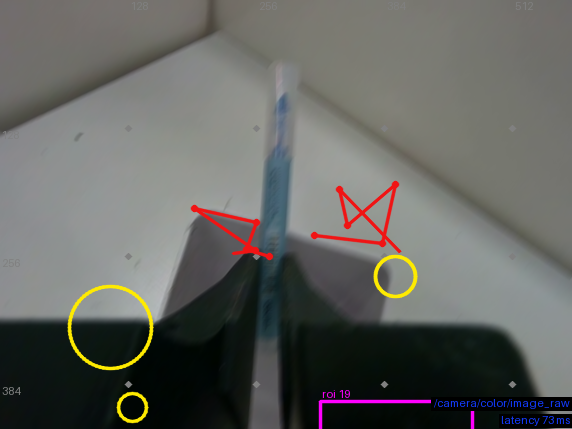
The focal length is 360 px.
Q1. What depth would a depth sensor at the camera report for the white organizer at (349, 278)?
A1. 6.8 inches

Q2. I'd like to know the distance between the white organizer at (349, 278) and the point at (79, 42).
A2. 13.5 inches

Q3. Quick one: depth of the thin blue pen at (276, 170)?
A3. 5.6 inches

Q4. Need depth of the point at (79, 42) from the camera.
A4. 13.3 inches

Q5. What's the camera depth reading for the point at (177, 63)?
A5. 16.1 inches

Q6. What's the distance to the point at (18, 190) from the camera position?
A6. 11.3 inches

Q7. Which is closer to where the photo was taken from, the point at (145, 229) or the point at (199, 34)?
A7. The point at (145, 229)

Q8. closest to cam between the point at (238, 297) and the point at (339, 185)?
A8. The point at (238, 297)

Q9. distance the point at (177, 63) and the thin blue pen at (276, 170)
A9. 13.1 inches

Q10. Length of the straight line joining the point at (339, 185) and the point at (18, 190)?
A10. 11.2 inches

